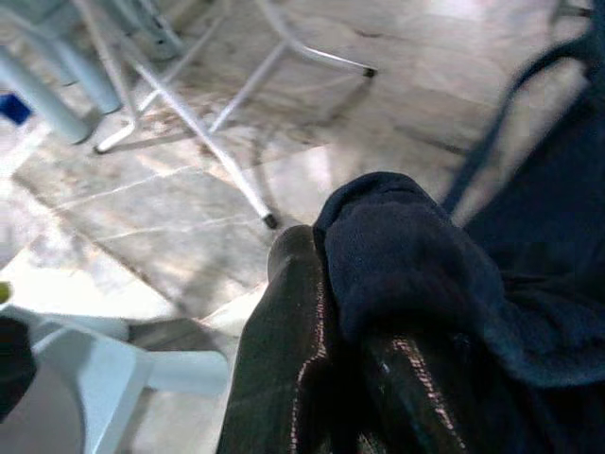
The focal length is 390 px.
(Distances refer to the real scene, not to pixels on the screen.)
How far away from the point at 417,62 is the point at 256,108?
44.0 cm

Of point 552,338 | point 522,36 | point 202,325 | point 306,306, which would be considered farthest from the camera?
point 522,36

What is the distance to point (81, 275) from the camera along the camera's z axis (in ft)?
3.008

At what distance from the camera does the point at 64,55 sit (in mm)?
1011

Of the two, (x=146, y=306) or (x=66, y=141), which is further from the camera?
(x=66, y=141)

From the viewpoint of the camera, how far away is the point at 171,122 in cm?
107.2

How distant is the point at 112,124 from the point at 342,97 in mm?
673

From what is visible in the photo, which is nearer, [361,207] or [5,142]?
[361,207]

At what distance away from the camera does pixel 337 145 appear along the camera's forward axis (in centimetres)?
92.6

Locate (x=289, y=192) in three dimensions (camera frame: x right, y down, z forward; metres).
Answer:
(-0.038, -0.082, 0.893)

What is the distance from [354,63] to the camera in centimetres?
97.8

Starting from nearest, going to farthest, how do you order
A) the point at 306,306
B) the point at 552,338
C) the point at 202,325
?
the point at 306,306
the point at 552,338
the point at 202,325

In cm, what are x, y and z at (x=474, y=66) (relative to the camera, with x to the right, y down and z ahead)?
(42.1, -40.4, 95.5)

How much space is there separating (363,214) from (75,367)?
576 millimetres

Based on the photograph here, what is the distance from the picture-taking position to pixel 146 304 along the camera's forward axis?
2.796 ft

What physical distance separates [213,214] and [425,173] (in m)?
0.497

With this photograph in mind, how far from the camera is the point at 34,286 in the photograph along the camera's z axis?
3.045 feet

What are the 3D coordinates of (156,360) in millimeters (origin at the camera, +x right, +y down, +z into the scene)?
(-218, 193, 556)

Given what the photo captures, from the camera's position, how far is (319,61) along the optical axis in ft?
3.493

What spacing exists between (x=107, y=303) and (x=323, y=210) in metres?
0.922

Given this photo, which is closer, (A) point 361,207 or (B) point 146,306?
(A) point 361,207

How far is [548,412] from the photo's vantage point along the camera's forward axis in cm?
7.8

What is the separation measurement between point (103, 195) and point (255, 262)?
1.591 feet
